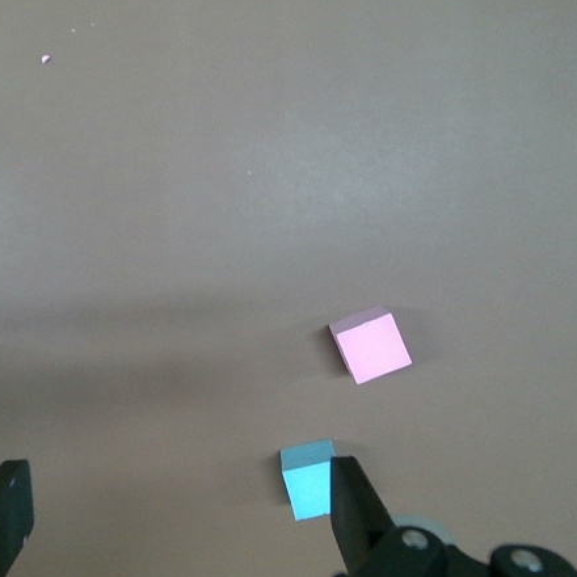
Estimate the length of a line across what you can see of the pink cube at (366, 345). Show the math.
Real size ≈ 6.4 cm
Endpoints: (342, 356), (399, 332)
Apparent size = √((399 − 342)² + (356 − 332)²) = 62 px
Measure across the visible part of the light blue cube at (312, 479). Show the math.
Real size ≈ 7.9 cm
Endpoints: (305, 443), (319, 515)
Apparent size = √((319 − 305)² + (515 − 443)²) = 73 px
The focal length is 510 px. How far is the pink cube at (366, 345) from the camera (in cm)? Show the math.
Distance = focal length × real size / apparent size = 510 × 6.4 / 62 = 52.6 cm
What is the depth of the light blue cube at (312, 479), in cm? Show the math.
Distance = focal length × real size / apparent size = 510 × 7.9 / 73 = 55.2 cm
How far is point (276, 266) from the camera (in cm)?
59.1
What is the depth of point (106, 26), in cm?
58.0
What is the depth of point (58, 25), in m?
0.584
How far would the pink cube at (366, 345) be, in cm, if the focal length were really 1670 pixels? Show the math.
Distance = focal length × real size / apparent size = 1670 × 6.4 / 62 = 172.4 cm
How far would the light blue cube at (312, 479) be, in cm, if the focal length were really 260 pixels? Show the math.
Distance = focal length × real size / apparent size = 260 × 7.9 / 73 = 28.1 cm
